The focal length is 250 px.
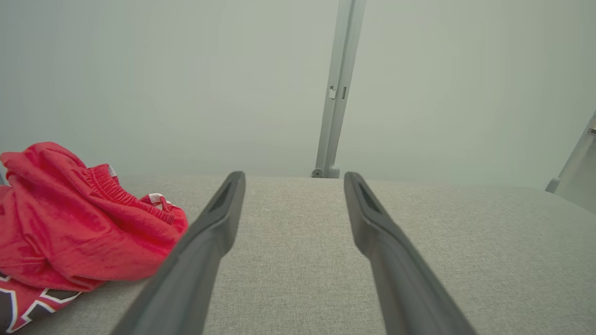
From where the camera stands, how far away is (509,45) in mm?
752

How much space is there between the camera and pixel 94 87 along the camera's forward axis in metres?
0.620

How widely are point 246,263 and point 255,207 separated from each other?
110mm

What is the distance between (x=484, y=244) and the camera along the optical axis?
35.5 centimetres

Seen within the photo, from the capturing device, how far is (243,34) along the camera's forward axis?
625 mm

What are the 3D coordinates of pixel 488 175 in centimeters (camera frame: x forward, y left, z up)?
(96.7, -72.8, -3.0)

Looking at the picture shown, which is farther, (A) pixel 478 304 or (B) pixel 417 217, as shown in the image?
(B) pixel 417 217

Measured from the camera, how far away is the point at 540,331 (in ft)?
0.810

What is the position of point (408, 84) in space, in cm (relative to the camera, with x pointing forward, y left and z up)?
(76.3, -33.4, 25.1)

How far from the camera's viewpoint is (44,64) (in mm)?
575

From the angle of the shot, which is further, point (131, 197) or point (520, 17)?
point (520, 17)

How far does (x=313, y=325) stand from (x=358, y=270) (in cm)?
8.5

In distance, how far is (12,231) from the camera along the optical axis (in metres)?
0.186

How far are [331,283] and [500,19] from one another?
0.895m

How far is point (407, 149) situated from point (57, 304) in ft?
2.954

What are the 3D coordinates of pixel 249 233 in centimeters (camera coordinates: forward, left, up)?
(32.2, 6.2, -8.6)

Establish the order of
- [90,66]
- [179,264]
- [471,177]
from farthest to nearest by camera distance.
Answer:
[471,177], [90,66], [179,264]

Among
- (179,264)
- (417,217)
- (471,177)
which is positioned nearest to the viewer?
(179,264)

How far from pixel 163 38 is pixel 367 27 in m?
0.531

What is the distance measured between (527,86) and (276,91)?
0.826 m

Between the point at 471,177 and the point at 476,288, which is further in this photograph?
the point at 471,177

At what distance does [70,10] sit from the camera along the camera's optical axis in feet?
1.764

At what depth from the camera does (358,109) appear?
2.538ft
